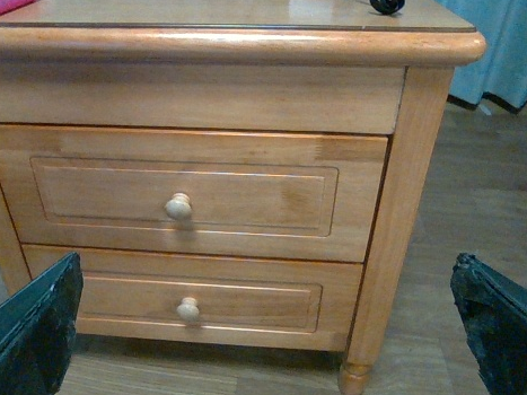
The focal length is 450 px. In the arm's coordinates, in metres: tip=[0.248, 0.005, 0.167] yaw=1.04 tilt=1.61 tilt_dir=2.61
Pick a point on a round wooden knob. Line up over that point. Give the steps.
Round wooden knob: at (178, 205)
Spot straight below the gripper: below the picture
Gap right in the picture ≈ -0.054 m
Gap up in the picture ≈ 0.284 m
Picture right, in the arm's axes = (cos(yaw), sin(yaw)) = (cos(1.04), sin(1.04)) = (0.506, 0.862)
Picture up, in the arm's axes = (-sin(yaw), cos(yaw)) = (-0.862, 0.506)
Move = gap right × picture right + gap up × picture up = -0.054 × (0.506, 0.862) + 0.284 × (-0.862, 0.506) = (-0.272, 0.097) m
New position = tip + move = (0.248, 0.005) + (-0.272, 0.097) = (-0.024, 0.102) m
Length of the move = √((-0.272)² + 0.097²) = 0.289 m
Lined up already (within 0.02 m)? 0.289 ≥ 0.02, so no
